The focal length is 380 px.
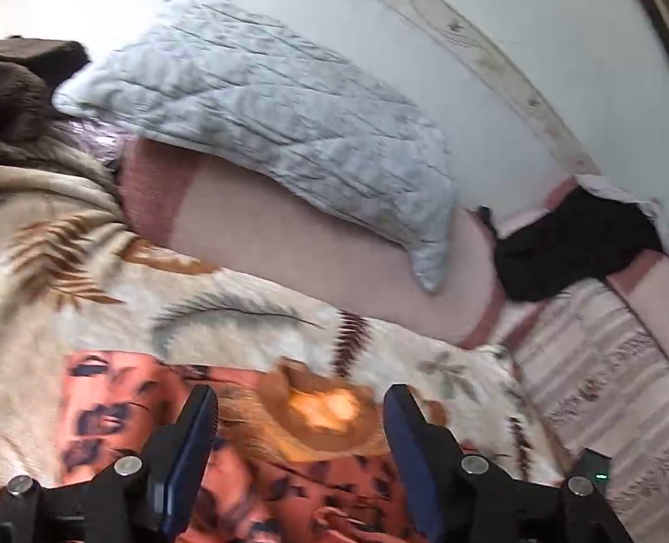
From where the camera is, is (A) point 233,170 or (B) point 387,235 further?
(B) point 387,235

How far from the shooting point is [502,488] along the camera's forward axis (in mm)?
66

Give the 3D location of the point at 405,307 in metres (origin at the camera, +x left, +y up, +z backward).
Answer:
(-0.132, -0.066, -0.692)

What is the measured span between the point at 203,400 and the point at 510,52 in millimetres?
988

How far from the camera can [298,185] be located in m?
0.476

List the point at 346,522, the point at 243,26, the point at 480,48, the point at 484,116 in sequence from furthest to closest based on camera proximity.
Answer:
the point at 484,116, the point at 480,48, the point at 243,26, the point at 346,522

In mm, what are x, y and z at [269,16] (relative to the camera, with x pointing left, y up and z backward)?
(113, 508, -616)

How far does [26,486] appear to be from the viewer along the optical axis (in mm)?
53

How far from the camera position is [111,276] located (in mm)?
375

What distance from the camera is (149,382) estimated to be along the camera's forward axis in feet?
0.858

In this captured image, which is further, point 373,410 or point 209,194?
point 209,194

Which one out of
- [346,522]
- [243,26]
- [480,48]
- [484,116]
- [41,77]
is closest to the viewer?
[346,522]

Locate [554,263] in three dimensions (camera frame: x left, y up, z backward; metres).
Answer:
(-0.516, 0.025, -0.778)

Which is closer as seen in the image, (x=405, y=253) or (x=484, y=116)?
(x=405, y=253)

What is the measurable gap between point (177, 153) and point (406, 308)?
1.555 ft

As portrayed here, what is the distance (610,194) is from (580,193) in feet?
0.301

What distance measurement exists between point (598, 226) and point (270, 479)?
2.937 ft

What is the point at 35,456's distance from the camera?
0.185 m

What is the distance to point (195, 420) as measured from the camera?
0.091 meters

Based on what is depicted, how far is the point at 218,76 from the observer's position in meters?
0.393

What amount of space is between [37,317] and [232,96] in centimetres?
32.4

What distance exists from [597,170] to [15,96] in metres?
1.453

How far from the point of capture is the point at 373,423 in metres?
0.421
